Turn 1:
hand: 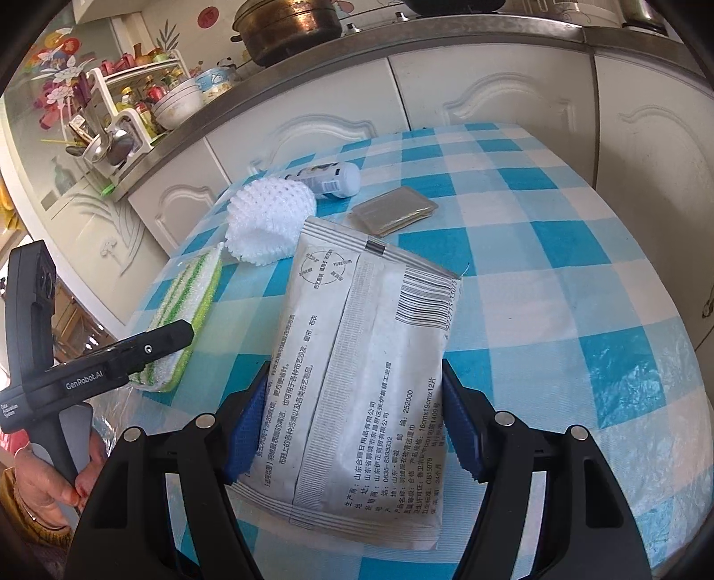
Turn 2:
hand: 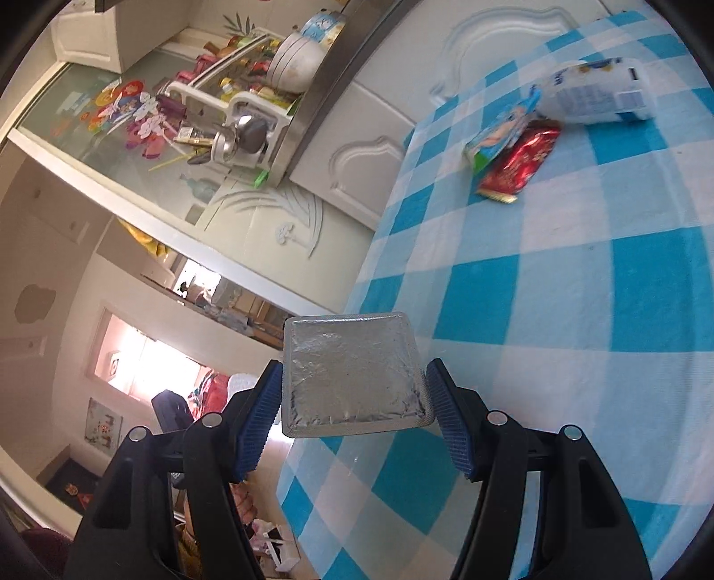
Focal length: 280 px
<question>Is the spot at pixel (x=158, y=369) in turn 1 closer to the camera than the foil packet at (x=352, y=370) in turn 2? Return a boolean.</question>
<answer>false</answer>
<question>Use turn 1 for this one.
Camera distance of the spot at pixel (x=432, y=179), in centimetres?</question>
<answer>28.1 centimeters</answer>
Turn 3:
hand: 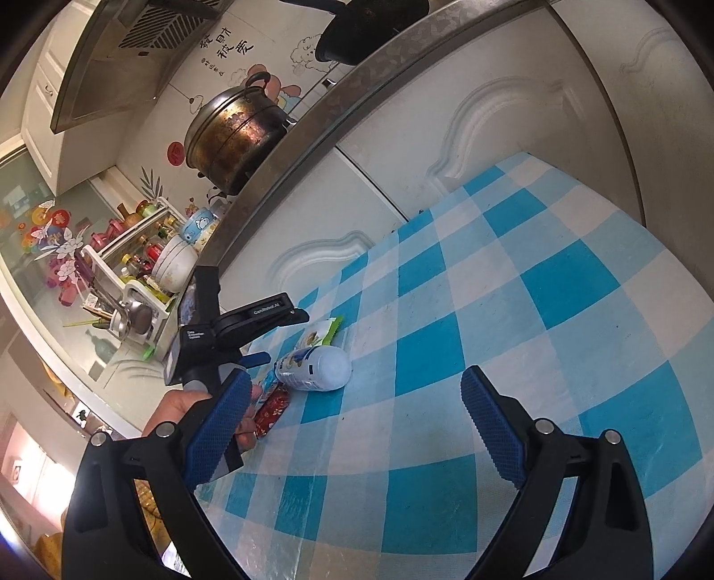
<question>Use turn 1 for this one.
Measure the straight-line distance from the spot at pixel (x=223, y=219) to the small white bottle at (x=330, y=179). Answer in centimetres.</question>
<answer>23.1 centimeters</answer>
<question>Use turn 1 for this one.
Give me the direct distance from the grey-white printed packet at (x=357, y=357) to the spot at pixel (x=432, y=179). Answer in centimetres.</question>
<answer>25.0 centimeters</answer>
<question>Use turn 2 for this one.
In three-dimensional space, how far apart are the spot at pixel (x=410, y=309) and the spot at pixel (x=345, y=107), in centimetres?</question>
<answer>43.1 centimeters</answer>
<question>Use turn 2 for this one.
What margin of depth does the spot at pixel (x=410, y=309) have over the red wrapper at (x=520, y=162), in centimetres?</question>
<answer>6.6 centimeters</answer>
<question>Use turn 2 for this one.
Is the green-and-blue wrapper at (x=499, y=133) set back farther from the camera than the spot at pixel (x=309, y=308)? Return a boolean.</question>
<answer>false</answer>
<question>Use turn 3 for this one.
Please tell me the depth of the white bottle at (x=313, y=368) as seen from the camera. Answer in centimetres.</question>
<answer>22.2 centimeters</answer>
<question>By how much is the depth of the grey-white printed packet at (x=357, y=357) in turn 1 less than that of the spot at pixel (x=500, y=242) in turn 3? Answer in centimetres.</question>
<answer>11.2 centimeters</answer>
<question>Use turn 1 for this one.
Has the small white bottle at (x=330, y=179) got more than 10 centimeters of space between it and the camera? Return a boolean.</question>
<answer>true</answer>
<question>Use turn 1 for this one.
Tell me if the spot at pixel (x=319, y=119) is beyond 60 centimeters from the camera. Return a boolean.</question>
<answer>false</answer>
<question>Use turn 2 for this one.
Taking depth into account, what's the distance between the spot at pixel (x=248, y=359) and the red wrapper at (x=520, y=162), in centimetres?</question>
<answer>276.6 centimeters</answer>
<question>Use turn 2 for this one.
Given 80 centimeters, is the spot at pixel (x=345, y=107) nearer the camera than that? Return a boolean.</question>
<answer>true</answer>
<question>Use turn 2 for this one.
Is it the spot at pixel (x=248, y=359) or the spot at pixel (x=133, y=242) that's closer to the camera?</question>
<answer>the spot at pixel (x=248, y=359)</answer>
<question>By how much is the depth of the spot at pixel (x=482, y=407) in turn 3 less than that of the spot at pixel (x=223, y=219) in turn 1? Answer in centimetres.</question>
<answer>31.4 centimeters</answer>
